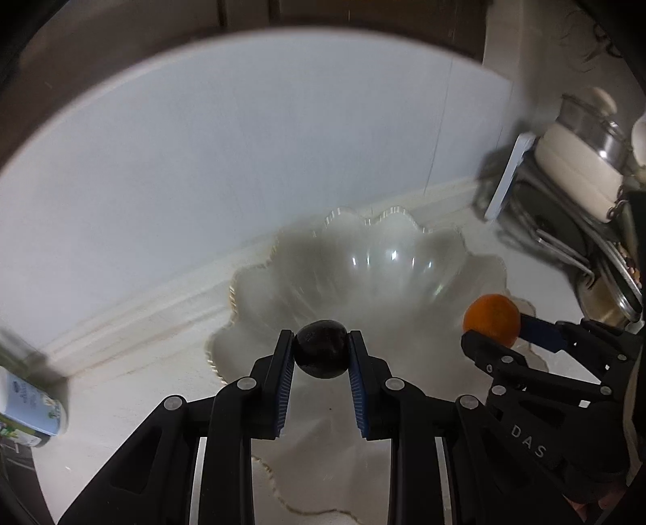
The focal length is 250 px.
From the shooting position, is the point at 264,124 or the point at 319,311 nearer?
the point at 264,124

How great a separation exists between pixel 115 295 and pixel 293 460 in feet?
0.739

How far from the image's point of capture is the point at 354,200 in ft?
0.869

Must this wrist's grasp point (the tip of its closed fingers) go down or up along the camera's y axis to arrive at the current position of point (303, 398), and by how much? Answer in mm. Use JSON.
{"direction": "down", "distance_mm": 73}

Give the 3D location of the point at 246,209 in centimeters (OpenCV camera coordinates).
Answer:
(-6.6, -5.8, 20.9)

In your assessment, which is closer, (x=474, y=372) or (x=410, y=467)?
(x=410, y=467)

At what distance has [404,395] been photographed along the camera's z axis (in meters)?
0.068

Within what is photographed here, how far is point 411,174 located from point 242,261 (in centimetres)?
22.4

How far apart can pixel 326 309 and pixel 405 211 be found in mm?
135

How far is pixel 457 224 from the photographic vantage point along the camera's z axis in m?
0.348

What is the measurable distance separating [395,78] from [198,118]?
17.2 cm

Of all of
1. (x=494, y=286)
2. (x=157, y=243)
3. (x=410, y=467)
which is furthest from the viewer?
(x=494, y=286)

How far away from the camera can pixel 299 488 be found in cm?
13.6

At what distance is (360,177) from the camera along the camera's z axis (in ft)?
0.800

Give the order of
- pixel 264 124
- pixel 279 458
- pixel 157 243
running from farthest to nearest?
pixel 157 243
pixel 264 124
pixel 279 458

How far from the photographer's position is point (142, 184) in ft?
0.463

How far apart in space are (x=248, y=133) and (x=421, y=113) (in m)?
0.183

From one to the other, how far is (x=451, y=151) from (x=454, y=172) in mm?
45

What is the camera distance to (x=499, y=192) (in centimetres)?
29.0

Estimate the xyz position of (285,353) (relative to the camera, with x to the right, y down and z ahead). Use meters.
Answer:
(-0.014, 0.033, 0.099)

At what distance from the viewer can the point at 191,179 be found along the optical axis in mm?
162

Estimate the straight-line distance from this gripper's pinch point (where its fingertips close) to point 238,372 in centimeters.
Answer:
8.7

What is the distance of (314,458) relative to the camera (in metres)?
0.156

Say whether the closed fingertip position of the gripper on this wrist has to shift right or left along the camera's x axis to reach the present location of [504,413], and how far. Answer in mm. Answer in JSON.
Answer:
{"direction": "right", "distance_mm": 72}

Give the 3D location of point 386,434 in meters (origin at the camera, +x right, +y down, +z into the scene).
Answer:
(0.020, 0.049, 0.063)

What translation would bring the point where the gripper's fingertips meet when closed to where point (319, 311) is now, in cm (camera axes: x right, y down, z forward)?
(-0.1, 0.3, 11.9)

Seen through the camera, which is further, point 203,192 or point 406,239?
point 406,239
